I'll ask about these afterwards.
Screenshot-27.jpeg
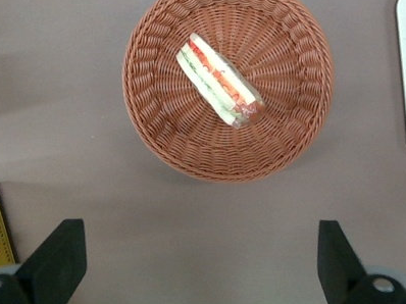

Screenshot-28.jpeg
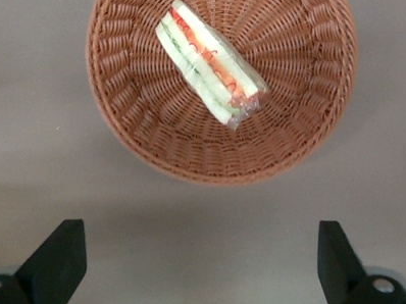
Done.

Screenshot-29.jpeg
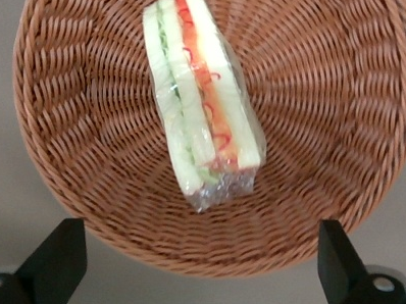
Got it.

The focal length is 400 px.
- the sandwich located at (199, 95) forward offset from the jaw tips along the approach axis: 7.7 centimeters.
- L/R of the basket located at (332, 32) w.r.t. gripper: Right.
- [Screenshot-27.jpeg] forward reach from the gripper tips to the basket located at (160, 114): 42.6 centimeters.
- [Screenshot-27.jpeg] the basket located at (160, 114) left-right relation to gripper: Left.
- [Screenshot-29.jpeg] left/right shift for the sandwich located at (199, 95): Left by 0.8 centimeters.
